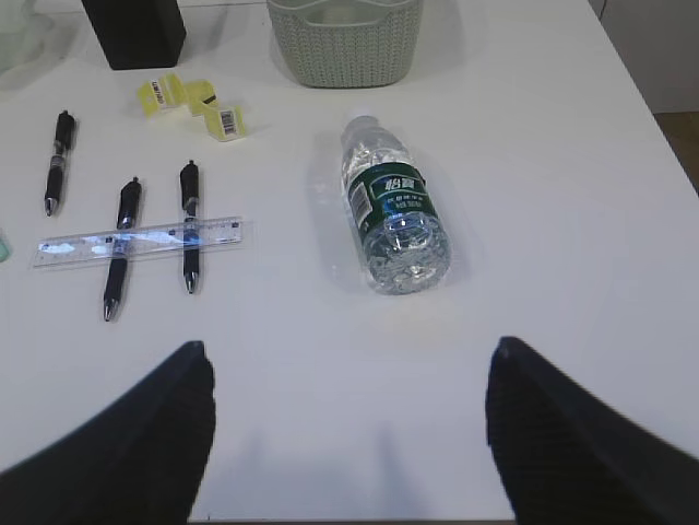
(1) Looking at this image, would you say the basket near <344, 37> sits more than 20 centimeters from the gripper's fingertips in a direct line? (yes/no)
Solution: yes
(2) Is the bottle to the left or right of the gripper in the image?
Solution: right
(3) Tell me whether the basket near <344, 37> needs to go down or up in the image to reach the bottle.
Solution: down
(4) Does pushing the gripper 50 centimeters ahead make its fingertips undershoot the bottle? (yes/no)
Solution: no
